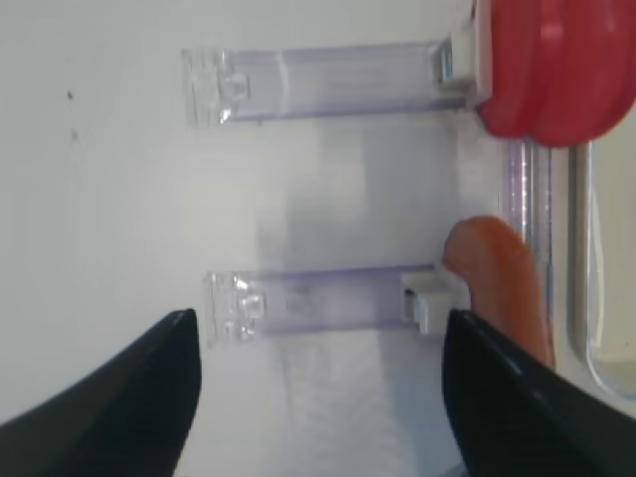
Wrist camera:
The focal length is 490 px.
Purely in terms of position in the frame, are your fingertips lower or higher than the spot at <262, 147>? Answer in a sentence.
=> The fingertips are lower in the frame.
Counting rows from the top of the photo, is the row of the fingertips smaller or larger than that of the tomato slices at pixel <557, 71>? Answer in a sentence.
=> The row number is larger for the fingertips.
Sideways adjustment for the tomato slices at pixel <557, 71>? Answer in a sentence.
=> I need to move sideways to line up with the tomato slices at pixel <557, 71>, and the move is 3.5 inches right.
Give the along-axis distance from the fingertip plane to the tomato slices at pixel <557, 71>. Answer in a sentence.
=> Along the gripper's pointing direction, the tomato slices at pixel <557, 71> lies ahead of the fingertips by 3.4 inches.
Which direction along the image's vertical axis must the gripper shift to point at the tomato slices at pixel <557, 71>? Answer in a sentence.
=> Seen from the hand camera, aiming at the tomato slices at pixel <557, 71> calls for a shift up.
